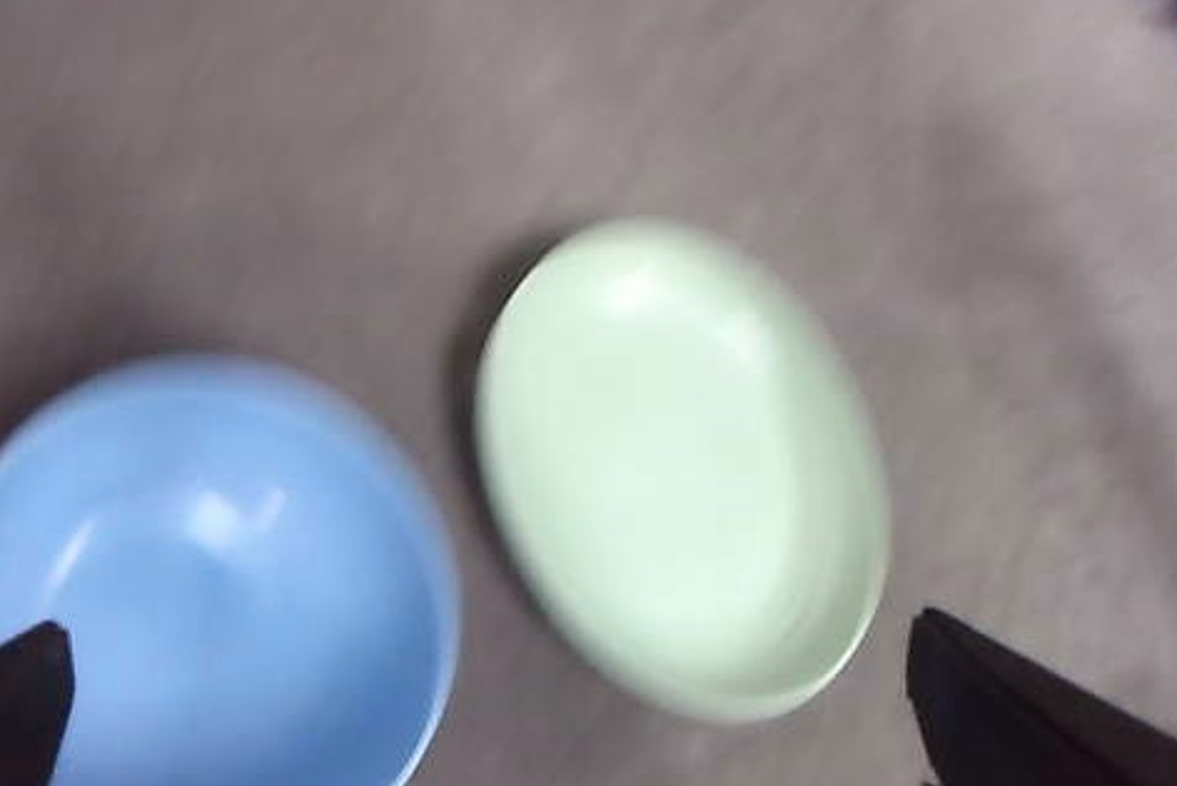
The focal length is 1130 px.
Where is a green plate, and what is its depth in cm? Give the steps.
Location: (684, 480)
Endpoints: (569, 241), (800, 703)
Apparent size = √((800 − 569)² + (703 − 241)²) = 517 px
True size ≈ 20.3 cm
Distance = focal length × true size / apparent size = 1130 × 20.3 / 517 = 44.4 cm
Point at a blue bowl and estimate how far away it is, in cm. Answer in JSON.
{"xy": [235, 547], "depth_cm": 35.8}
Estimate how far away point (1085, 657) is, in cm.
57.5
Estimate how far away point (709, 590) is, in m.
0.45
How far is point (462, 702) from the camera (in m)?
0.39
